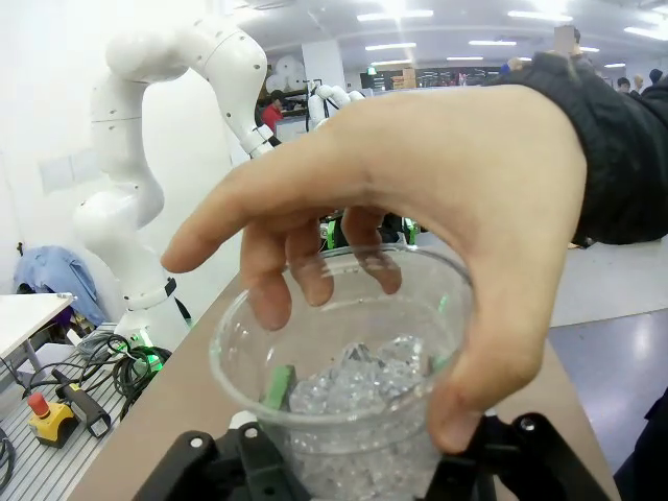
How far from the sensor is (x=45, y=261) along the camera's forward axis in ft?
6.029

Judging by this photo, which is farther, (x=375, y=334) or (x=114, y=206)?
(x=114, y=206)

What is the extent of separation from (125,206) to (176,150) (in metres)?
1.144

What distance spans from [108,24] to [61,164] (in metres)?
0.878

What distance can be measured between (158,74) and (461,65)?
19.865 ft

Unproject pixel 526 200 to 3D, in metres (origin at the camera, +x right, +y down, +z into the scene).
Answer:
(0.050, -0.016, 0.087)

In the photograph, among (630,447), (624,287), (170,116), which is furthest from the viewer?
(624,287)

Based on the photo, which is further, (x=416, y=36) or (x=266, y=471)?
(x=416, y=36)

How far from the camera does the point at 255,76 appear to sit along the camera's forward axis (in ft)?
1.844

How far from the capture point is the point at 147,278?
70.7 centimetres

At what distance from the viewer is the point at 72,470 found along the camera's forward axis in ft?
1.501

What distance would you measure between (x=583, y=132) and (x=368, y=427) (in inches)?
4.25

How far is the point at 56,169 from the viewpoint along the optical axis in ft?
5.776

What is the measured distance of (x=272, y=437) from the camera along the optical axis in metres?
0.096

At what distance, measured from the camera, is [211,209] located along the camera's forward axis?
12.9cm

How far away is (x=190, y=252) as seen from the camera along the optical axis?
0.136 metres

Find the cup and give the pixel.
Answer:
(355, 392)

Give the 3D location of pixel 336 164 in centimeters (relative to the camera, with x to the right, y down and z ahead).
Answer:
(0.0, -3.0, 11.0)
